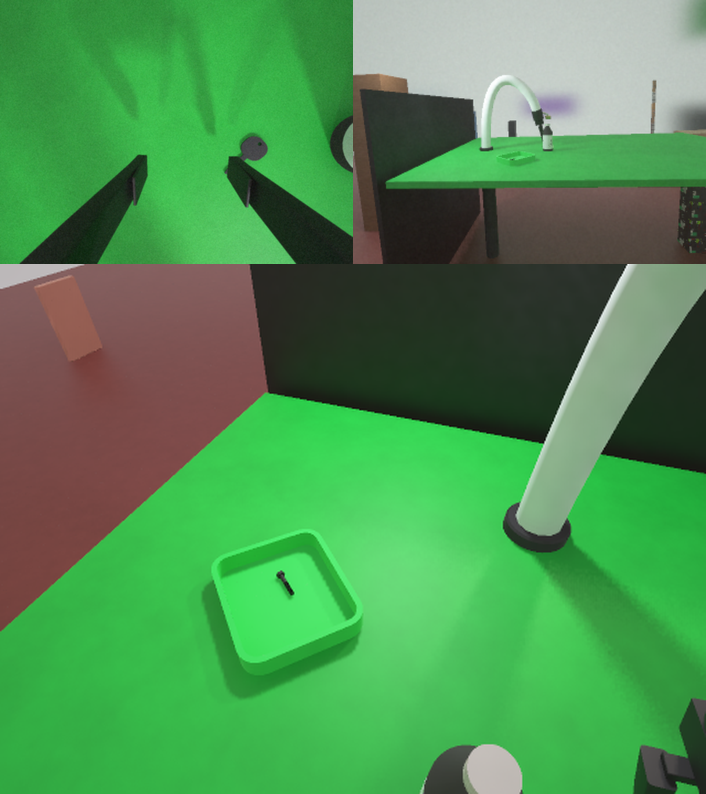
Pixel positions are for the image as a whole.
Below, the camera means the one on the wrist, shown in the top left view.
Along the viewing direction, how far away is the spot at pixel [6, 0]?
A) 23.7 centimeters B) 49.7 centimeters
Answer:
A
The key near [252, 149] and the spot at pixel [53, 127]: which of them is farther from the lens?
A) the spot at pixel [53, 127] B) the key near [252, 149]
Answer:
A
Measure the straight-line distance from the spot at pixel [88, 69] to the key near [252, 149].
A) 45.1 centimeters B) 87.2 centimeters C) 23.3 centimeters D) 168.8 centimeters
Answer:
C
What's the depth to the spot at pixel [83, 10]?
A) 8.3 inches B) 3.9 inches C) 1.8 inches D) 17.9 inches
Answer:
A
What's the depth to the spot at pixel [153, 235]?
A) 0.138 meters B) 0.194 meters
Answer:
B
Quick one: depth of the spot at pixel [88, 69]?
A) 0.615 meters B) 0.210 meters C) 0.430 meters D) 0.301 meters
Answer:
B
